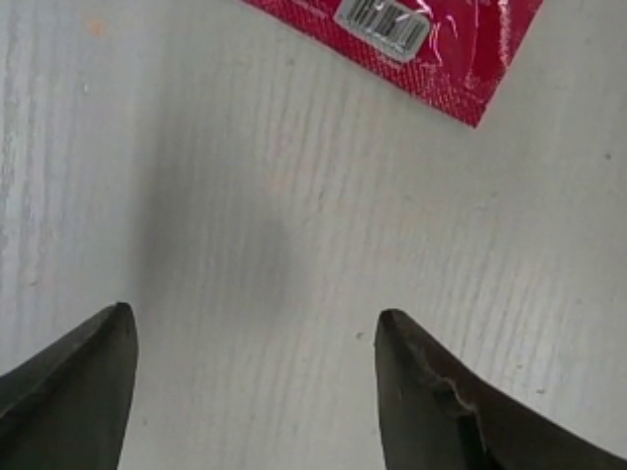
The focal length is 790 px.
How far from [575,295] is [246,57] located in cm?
11.6

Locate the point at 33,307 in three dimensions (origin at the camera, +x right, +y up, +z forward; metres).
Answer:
(-0.073, -0.019, 0.203)

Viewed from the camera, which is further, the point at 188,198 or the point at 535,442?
the point at 188,198

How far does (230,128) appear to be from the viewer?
205mm

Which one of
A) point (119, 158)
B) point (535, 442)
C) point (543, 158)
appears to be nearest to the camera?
point (535, 442)

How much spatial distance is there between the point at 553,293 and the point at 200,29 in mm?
123

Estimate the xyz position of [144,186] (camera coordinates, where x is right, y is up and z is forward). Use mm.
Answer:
(-44, 13, 203)

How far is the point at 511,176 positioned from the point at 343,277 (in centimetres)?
5.4

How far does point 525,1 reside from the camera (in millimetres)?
207

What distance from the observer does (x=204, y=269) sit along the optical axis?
21.0 cm

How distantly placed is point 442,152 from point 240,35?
0.205ft

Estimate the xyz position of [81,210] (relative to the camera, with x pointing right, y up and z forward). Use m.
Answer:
(-0.060, 0.006, 0.201)

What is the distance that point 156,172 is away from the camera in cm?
20.3

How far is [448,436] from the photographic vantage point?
0.088 m

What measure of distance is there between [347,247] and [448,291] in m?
0.032

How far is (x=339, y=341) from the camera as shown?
22.0cm

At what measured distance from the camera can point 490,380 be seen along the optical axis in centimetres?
23.0

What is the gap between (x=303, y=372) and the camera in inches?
8.64

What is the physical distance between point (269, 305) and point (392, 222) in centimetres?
4.0

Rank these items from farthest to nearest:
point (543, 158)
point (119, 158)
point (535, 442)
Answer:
1. point (543, 158)
2. point (119, 158)
3. point (535, 442)

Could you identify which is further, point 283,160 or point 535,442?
point 283,160

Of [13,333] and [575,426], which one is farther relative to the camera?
[575,426]

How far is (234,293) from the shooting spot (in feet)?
0.696
